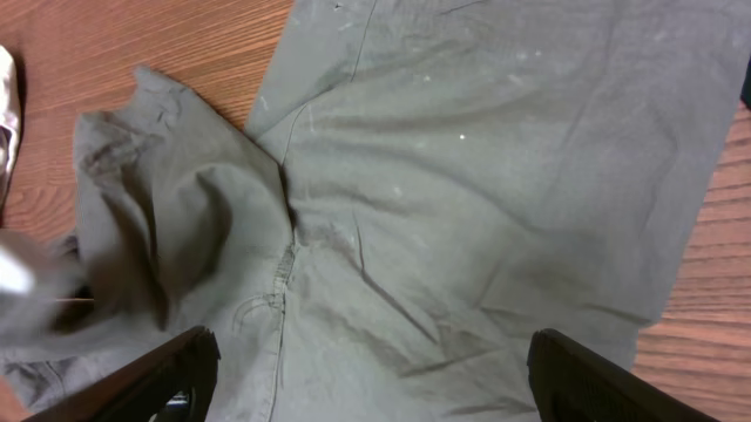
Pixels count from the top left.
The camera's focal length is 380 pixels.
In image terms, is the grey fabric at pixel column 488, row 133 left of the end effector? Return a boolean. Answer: false
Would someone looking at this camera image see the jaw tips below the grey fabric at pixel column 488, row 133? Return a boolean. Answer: true
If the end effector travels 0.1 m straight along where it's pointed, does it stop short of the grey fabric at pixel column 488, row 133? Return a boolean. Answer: true
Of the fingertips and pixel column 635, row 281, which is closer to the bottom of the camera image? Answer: the fingertips
